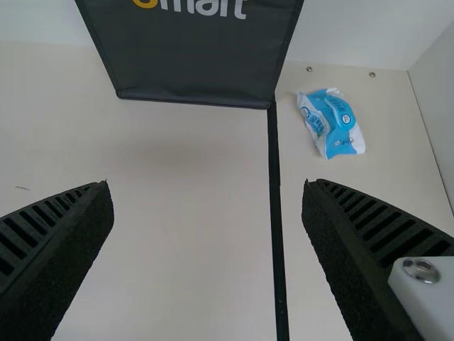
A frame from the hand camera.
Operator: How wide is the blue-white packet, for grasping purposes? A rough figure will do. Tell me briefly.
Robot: The width across the blue-white packet works out to 0.08 metres.
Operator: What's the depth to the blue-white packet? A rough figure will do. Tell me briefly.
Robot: The blue-white packet has a depth from the camera of 0.46 metres.
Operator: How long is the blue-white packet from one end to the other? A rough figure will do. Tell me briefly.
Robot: The length of the blue-white packet is about 0.13 metres.
